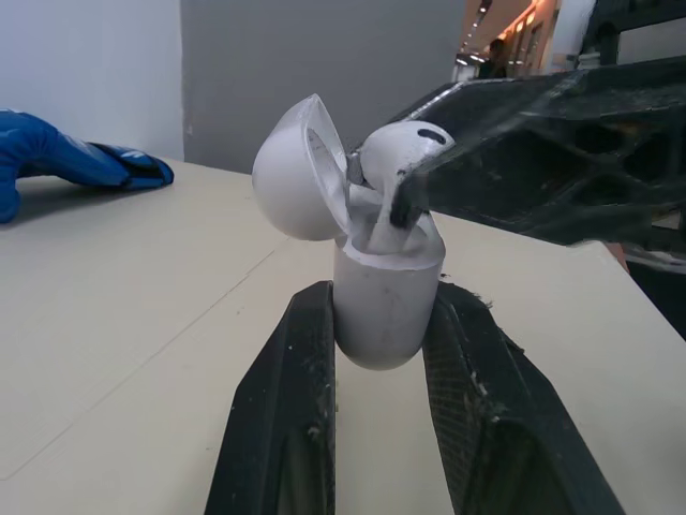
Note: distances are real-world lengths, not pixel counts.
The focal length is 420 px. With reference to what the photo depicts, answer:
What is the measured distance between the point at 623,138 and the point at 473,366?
0.131 ft

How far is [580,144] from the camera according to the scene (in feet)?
0.202

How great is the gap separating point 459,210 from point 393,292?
1.8 cm

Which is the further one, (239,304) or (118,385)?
(239,304)

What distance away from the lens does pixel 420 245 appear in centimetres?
7.3

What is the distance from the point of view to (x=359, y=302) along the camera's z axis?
7.7 centimetres

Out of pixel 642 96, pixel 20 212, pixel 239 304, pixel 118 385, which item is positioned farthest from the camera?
pixel 20 212

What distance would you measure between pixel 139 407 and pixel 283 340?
0.620 feet

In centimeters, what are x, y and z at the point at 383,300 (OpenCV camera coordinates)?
(0.7, 0.8, 7.5)

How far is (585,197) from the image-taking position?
6.5cm

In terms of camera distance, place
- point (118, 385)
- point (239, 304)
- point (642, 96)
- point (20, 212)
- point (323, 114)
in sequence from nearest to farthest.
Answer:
point (642, 96) → point (323, 114) → point (118, 385) → point (239, 304) → point (20, 212)

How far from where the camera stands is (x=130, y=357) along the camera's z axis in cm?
25.7

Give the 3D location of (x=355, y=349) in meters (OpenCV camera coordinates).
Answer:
(0.003, 0.018, 0.083)

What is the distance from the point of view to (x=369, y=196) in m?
0.074

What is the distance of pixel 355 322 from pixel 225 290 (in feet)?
0.963

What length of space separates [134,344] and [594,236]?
273mm

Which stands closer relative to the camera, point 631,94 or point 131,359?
point 631,94

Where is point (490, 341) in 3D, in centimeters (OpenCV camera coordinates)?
(2.4, 1.4, 6.9)

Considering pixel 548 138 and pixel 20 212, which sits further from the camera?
pixel 20 212

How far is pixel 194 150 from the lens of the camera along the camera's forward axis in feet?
2.903

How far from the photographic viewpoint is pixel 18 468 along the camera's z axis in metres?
0.177

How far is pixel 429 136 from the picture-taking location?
68 millimetres

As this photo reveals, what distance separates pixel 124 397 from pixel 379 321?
203mm
